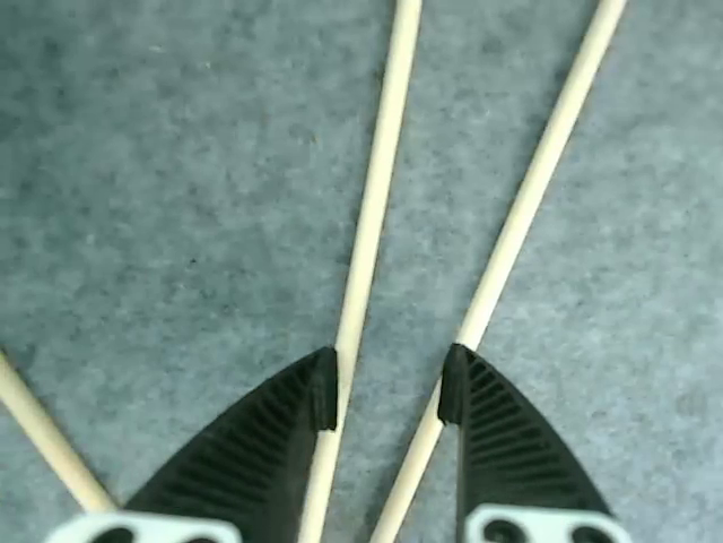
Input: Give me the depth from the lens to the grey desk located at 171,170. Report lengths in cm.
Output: The grey desk located at 171,170 sits about 12.8 cm away.
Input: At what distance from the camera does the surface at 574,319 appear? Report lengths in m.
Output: That's 0.132 m.
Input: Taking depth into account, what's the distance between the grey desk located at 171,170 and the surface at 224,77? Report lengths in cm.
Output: That's roughly 2.6 cm.
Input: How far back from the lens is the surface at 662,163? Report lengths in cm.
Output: 12.9 cm, roughly.
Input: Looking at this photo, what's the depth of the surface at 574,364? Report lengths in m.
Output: Somewhere near 0.133 m.
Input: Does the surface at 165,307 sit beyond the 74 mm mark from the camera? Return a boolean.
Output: True
